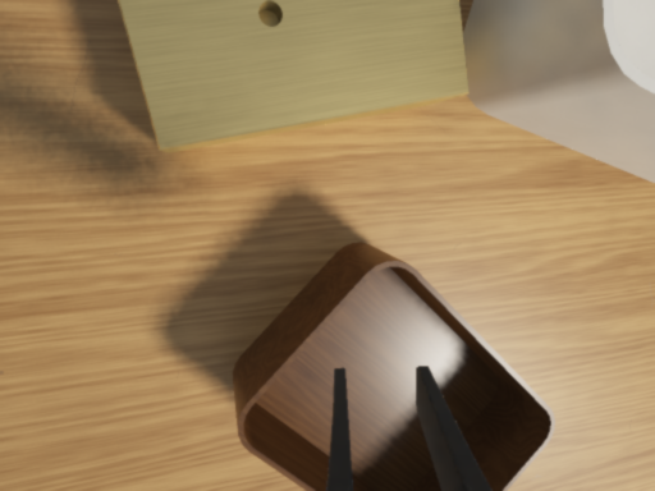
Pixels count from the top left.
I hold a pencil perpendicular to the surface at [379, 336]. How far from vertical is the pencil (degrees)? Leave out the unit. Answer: 0
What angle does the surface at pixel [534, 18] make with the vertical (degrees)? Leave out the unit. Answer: 0
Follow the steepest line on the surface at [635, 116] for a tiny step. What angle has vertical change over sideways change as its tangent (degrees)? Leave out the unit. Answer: 90
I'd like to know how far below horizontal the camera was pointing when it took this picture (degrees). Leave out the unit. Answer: 72
